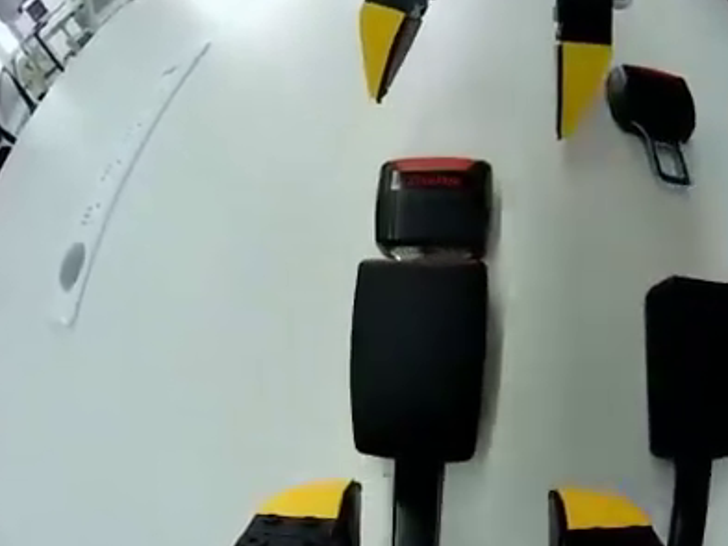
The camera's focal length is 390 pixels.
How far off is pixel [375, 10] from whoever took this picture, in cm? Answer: 14 cm
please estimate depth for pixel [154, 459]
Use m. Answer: 0.18 m
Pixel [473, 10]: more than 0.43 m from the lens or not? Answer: no
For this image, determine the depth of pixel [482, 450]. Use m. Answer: 0.14 m
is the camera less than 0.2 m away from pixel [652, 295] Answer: yes
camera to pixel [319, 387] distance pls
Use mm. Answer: 170 mm
